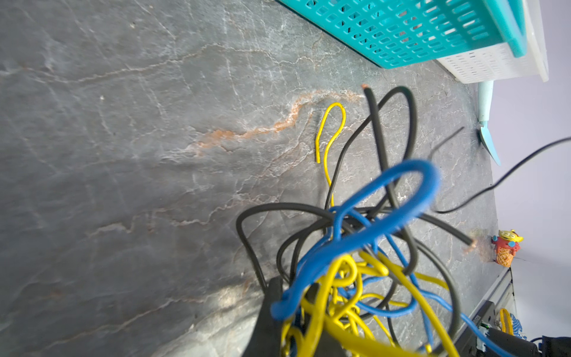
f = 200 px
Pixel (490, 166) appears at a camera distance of 19.2 inches.
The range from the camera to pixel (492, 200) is 18.6 inches.
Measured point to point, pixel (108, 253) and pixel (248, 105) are 4.1 inches apart.
